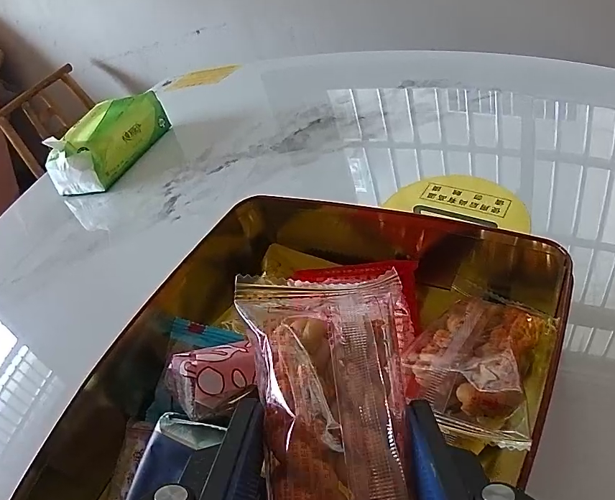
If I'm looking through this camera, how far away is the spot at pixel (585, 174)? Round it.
About 27 centimetres from the camera.
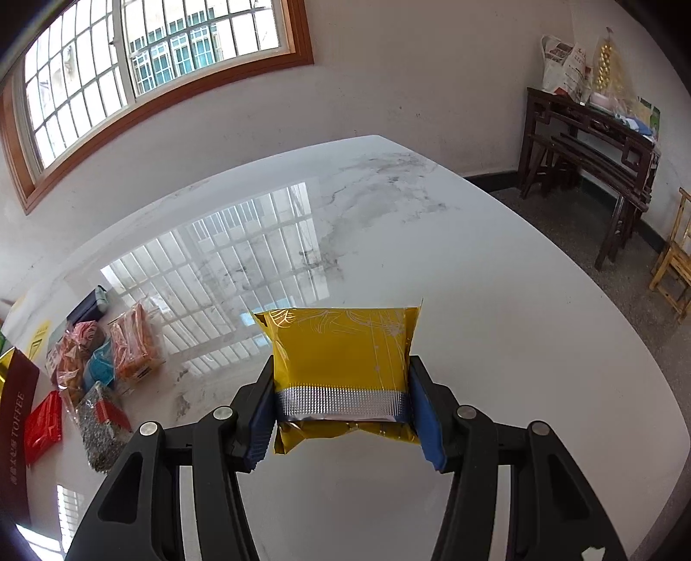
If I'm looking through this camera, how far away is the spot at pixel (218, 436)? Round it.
About 6 centimetres from the camera.
